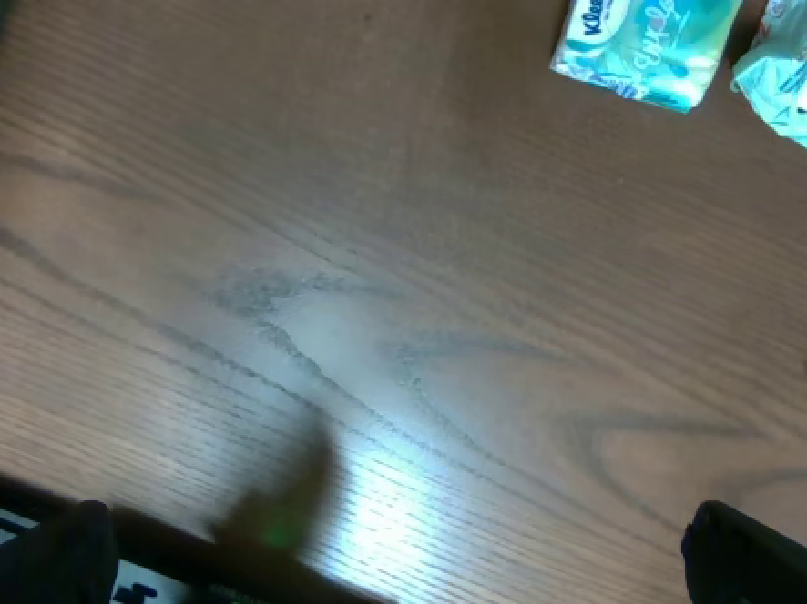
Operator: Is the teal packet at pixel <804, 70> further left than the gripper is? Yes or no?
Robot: No.
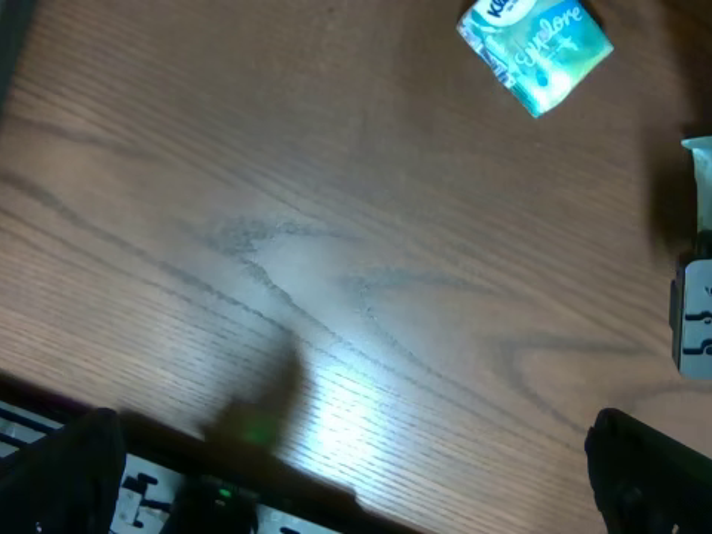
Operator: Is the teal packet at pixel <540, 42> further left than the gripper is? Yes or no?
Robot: No.
